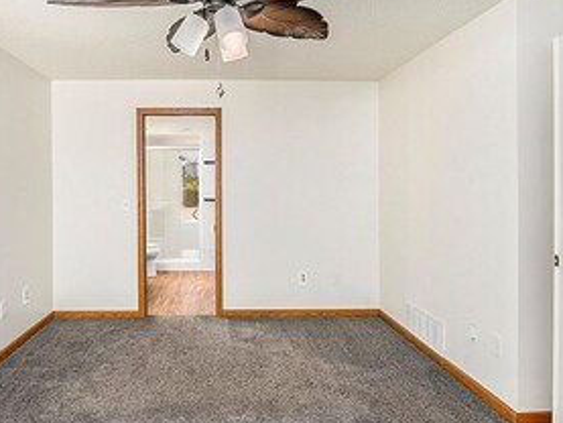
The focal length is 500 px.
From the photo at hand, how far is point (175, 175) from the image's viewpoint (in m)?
8.11

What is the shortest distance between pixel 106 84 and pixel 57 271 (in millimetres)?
1831

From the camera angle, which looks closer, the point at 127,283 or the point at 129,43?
the point at 129,43

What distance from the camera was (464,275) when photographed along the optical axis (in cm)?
341

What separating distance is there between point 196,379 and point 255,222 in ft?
6.11

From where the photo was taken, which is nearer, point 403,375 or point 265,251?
point 403,375

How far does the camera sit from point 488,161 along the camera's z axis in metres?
3.06

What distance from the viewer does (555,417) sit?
270cm

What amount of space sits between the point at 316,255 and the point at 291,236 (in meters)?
0.29

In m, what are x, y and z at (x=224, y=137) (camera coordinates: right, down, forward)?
(-0.58, -0.71, 4.71)

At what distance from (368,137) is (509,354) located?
2534mm

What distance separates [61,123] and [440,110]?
329 cm

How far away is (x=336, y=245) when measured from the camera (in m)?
4.93

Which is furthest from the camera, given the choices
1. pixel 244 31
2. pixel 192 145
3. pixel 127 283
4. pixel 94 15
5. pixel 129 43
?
pixel 192 145

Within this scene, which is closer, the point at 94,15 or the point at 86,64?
the point at 94,15

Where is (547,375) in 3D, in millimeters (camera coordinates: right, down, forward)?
(1375, 857, 2899)

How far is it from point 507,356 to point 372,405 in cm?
77

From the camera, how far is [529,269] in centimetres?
286

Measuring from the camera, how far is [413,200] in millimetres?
4153

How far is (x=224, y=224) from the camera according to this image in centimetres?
477

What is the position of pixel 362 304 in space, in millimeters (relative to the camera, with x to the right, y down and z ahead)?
(727, 870, 4971)

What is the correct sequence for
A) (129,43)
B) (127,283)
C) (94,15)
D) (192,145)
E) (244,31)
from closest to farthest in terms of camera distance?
1. (244,31)
2. (94,15)
3. (129,43)
4. (127,283)
5. (192,145)

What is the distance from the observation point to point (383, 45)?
368 centimetres
